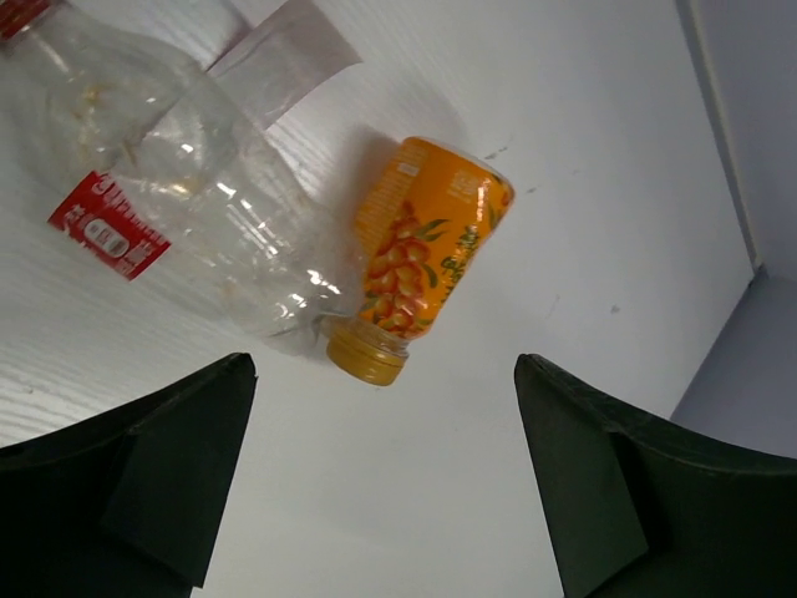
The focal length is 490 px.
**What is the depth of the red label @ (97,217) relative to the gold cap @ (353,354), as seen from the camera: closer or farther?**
closer

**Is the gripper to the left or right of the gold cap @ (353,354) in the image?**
right

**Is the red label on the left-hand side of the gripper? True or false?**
True

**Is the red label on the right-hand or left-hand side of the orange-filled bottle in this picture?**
left

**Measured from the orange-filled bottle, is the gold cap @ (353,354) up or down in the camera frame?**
down

